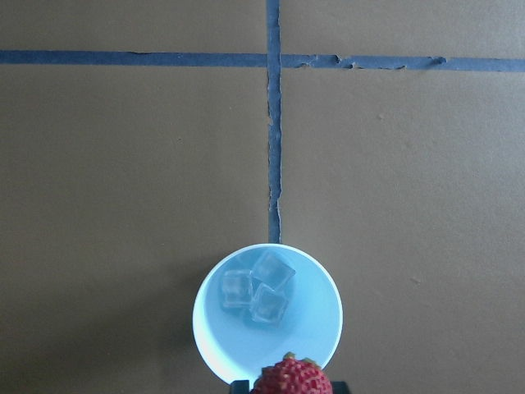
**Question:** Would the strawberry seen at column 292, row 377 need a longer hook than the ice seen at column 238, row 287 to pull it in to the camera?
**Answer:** No.

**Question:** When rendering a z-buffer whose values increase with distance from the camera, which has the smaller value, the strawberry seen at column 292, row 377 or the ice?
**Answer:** The strawberry.

